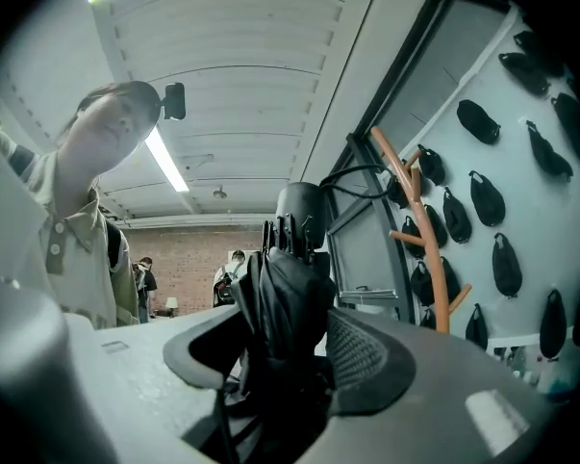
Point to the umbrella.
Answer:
[282, 297]

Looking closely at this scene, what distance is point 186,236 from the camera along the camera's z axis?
101.48 inches

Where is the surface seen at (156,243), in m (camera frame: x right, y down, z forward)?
(-2.781, 0.213, 2.378)

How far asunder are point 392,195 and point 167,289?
3524mm

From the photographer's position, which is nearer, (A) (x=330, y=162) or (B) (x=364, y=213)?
(B) (x=364, y=213)

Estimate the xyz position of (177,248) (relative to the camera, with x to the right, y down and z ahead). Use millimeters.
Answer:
(-2237, 324, 2450)

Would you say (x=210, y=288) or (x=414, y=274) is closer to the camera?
(x=414, y=274)

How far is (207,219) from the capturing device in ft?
8.149

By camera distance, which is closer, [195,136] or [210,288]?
[195,136]

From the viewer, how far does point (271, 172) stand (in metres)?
2.121

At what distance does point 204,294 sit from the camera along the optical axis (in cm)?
227.5

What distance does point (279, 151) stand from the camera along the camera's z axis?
176.8 cm

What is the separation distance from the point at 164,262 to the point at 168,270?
18.6 cm

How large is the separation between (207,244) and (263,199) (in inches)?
55.43

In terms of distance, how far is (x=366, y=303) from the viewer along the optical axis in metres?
1.123

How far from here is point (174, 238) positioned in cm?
250.9

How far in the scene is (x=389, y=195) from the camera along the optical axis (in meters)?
0.930

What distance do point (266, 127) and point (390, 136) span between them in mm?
1242
